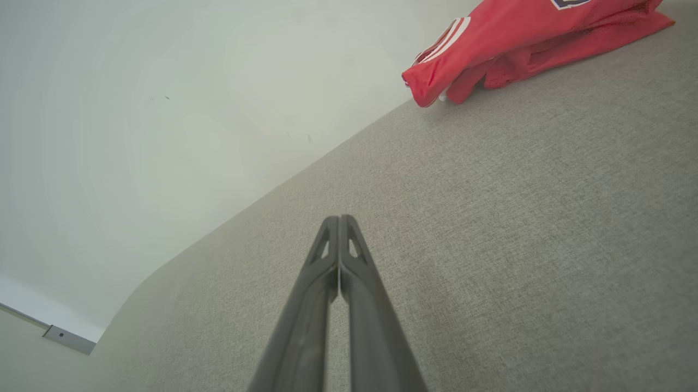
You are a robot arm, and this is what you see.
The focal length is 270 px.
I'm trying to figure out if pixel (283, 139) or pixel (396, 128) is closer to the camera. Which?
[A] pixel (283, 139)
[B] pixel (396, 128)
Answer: B
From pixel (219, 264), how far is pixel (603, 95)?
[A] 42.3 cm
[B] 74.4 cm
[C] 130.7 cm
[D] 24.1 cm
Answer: A
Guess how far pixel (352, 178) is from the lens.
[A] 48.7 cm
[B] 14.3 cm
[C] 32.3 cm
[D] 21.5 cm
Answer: C
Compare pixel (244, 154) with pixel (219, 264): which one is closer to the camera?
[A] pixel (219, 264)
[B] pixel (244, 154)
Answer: A
